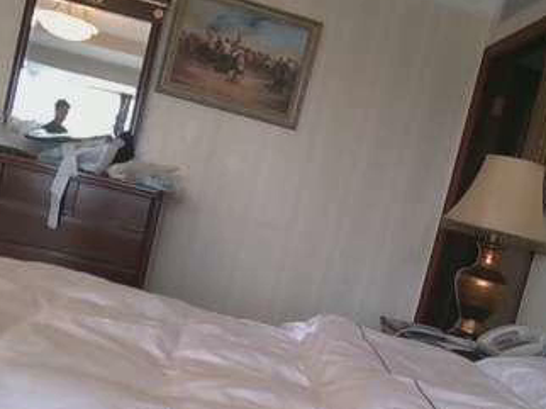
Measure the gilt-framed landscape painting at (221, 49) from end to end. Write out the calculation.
True size: about 79.6 cm
Edge pixels: (170, 35), (308, 75)
Size in pixels = sqrt((308 - 170)^2 + (75 - 35)^2) = 144 px
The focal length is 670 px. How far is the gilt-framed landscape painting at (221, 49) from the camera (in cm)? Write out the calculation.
Depth = focal length * true size / size in pixels = 670 * 79.6 / 144 = 370.4 cm
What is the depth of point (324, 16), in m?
3.748
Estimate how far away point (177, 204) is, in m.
3.775
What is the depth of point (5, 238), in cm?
319.6
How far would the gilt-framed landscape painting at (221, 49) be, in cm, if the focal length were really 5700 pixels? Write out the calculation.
Depth = focal length * true size / size in pixels = 5700 * 79.6 / 144 = 3150.8 cm
